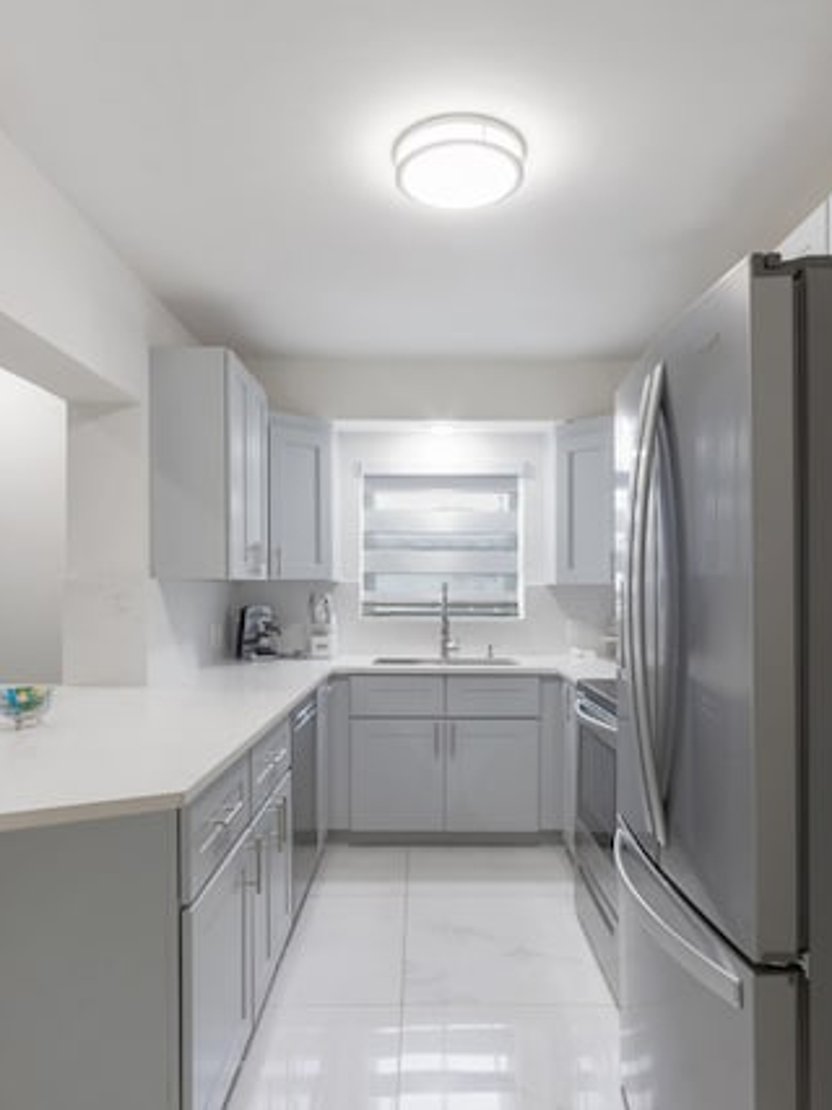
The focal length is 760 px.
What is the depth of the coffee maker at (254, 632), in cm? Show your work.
Edge pixels: (254, 604), (254, 659)
Real size ≈ 29.6 cm
Size in pixels = 659 - 604 = 55 px
Depth = focal length * real size / size in pixels = 760 * 29.6 / 55 = 409.0 cm
